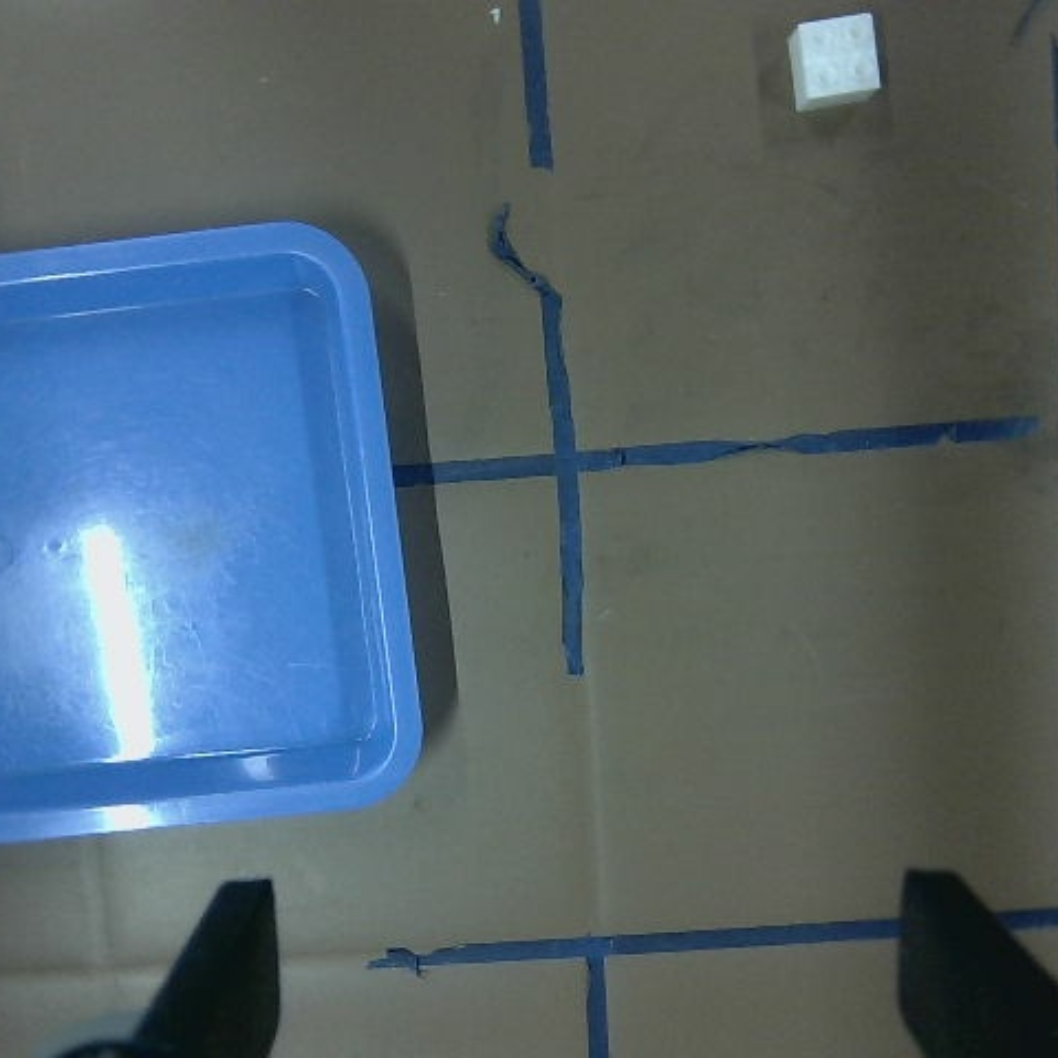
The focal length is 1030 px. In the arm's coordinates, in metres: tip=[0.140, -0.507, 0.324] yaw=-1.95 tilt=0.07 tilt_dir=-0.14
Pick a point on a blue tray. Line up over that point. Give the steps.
Blue tray: at (102, 585)
Where the gripper would land: (546, 620)
Offset right in the image: about -0.212 m
Offset up in the image: about 0.021 m
Image right, in the arm's axes = (cos(yaw), sin(yaw)) = (cos(-1.95), sin(-1.95)) = (-0.370, -0.929)
Image up, in the arm's axes = (-sin(yaw), cos(yaw)) = (0.929, -0.370)
Move = offset right * image right + offset up * image up = -0.212 * (-0.370, -0.929) + 0.021 * (0.929, -0.370) = (0.098, 0.189) m
New position = tip + move = (0.140, -0.507) + (0.098, 0.189) = (0.238, -0.318) m
Length of the move = sqrt(0.098^2 + 0.189^2) = 0.213 m
Lined up before moving (within 0.02 m)? 0.213 >= 0.02, so no
